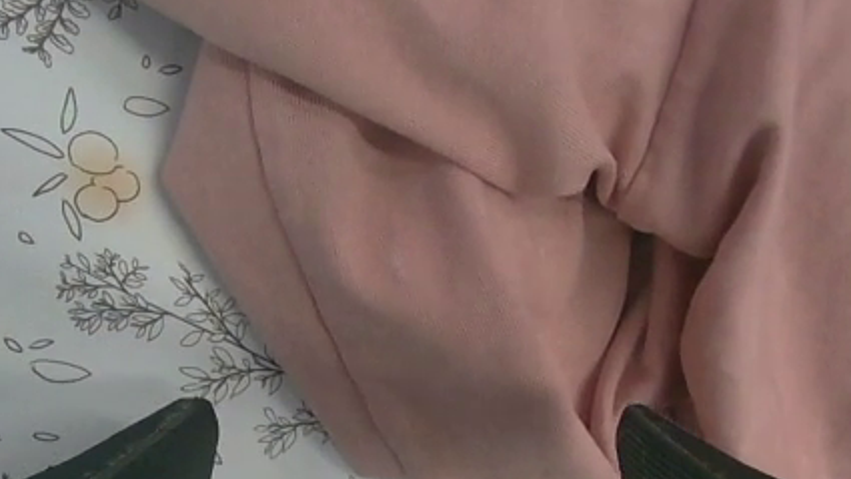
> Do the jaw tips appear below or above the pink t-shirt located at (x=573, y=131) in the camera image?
below
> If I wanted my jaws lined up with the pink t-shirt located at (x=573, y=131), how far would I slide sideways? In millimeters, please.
right: 29
